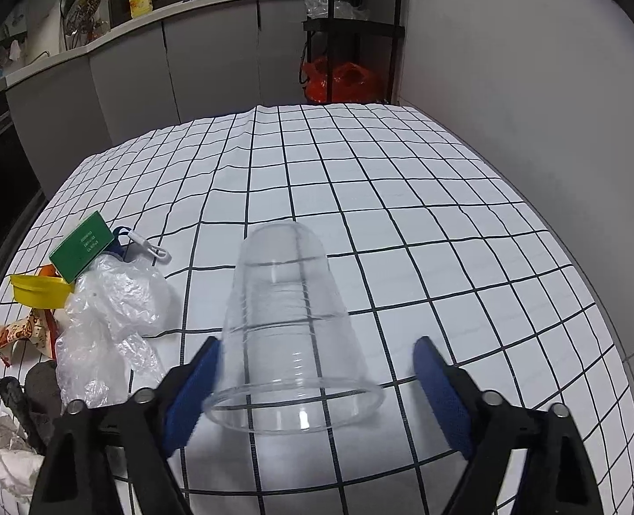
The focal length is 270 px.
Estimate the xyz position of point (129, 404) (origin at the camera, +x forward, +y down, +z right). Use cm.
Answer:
(5.9, 4.4, -5.8)

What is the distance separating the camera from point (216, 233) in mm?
202

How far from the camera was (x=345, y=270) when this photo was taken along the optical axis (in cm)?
17.9

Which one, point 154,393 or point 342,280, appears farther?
point 342,280

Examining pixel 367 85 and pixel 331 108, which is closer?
pixel 331 108

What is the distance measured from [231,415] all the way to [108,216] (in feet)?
0.845

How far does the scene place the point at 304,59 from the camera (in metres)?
0.813

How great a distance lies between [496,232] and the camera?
0.681 ft

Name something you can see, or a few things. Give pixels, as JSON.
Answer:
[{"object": "transparent plastic cup", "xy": [295, 326]}]

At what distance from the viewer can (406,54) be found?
0.536 meters

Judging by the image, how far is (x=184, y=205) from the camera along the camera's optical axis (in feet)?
0.750

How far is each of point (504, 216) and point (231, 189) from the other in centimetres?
27.3

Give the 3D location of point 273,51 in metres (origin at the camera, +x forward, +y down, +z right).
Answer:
(0.777, -0.768, -0.161)

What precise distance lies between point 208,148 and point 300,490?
36.4 cm

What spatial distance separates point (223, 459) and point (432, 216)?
232 mm

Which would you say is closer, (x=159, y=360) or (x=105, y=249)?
(x=159, y=360)

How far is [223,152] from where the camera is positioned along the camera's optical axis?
0.302 metres

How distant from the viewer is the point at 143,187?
26.7 cm
